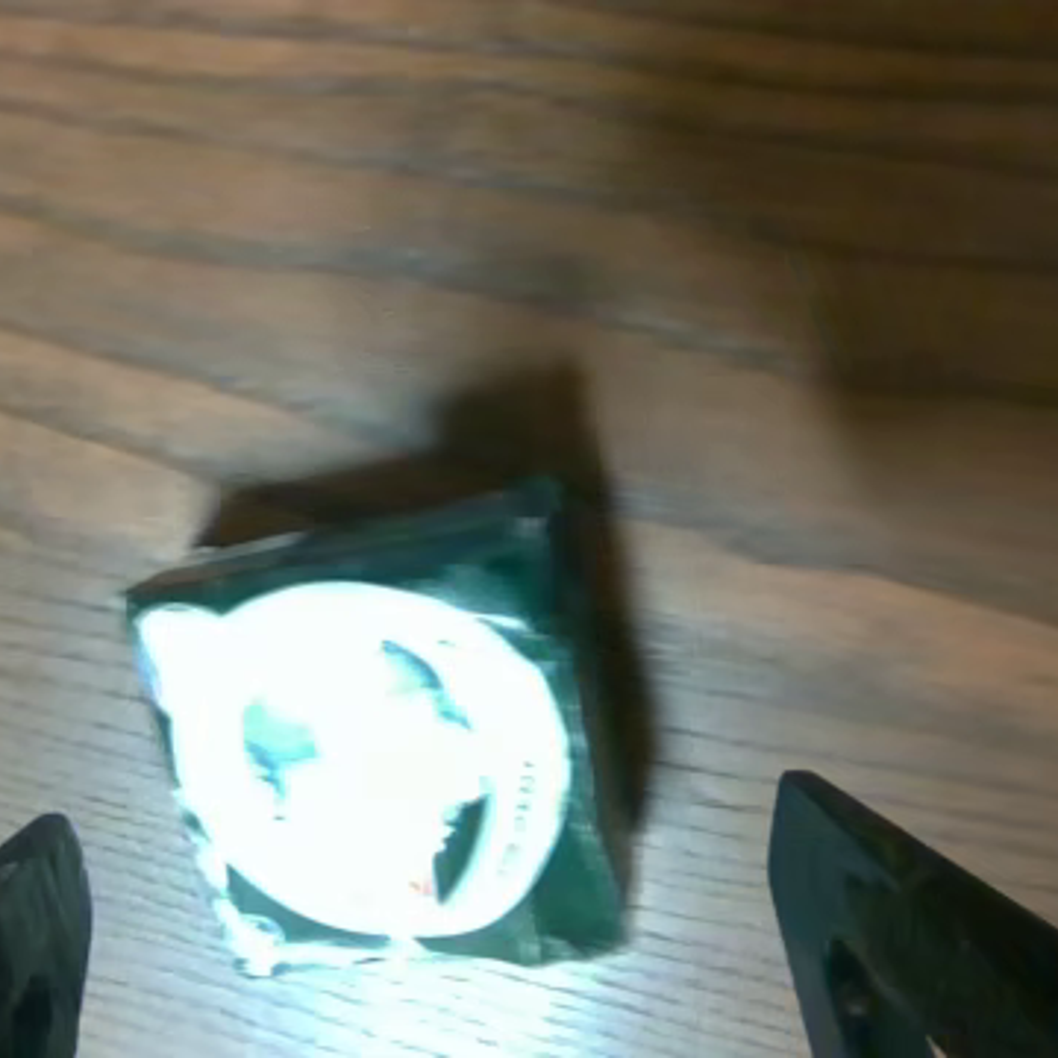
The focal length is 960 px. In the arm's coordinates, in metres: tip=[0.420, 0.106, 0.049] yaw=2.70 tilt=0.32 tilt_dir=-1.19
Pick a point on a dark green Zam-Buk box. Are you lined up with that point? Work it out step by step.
Dark green Zam-Buk box: pixel (365, 656)
Going straight down, the gripper lands at: (460, 734)
Gap right in the image ≈ -0.012 m
Gap up in the image ≈ 0.010 m
Image right, in the arm's axes = (cos(yaw), sin(yaw)) = (cos(2.70), sin(2.70)) = (-0.904, 0.427)
Image up, in the arm's axes = (-sin(yaw), cos(yaw)) = (-0.427, -0.904)
Move = gap right × image right + gap up × image up = -0.012 × (-0.904, 0.427) + 0.010 × (-0.427, -0.904) = (0.007, -0.014) m
Goal = tip + move = (0.420, 0.106) + (0.007, -0.014) = (0.427, 0.092) m
Length of the move = √(0.007² + (-0.014)²) = 0.016 m
Lined up (within 0.02 m)? 0.016 < 0.02, so yes
